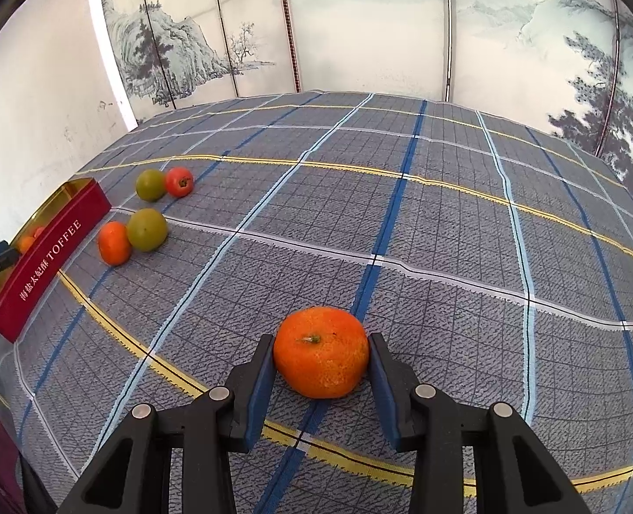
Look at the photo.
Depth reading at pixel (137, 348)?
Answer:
Close to 13.5 centimetres.
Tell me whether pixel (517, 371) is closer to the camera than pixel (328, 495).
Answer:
No.
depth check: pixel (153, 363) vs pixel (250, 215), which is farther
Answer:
Farther: pixel (250, 215)
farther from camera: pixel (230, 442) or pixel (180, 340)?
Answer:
The farther one is pixel (180, 340).
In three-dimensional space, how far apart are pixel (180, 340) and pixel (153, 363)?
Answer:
Estimated: 2.3 centimetres.
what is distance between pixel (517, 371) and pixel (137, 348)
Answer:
Looks like 21.9 centimetres.
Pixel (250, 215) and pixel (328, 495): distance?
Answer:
Roughly 19.4 centimetres.
